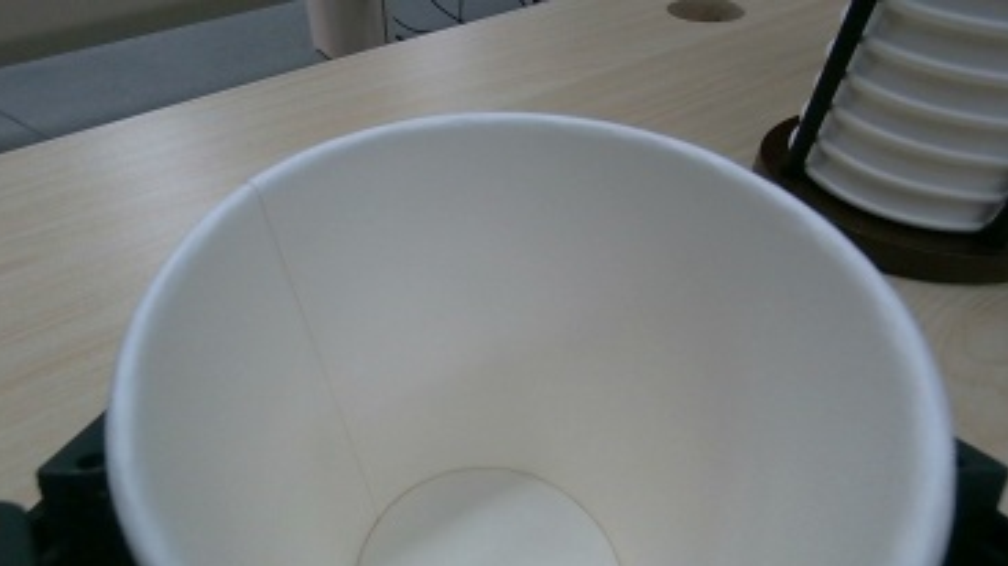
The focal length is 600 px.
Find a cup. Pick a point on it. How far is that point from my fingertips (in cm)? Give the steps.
Where the fingertips would meet: at (484, 370), depth ≈ 11.4 cm
Cup: at (509, 413), depth ≈ 13.0 cm
Forward = object depth − fingertip depth = 13.0 − 11.4 = 1.6 cm
Right of the fingertips ≈ 0.7 cm
Down from the fingertips ≈ 1.1 cm
Total distance = √(forward² + right² + down²) = √(1.6² + 0.7² + 1.1²) = 2.1 cm
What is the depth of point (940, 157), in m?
0.18
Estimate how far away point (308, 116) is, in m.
0.32
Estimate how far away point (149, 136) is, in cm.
31.3
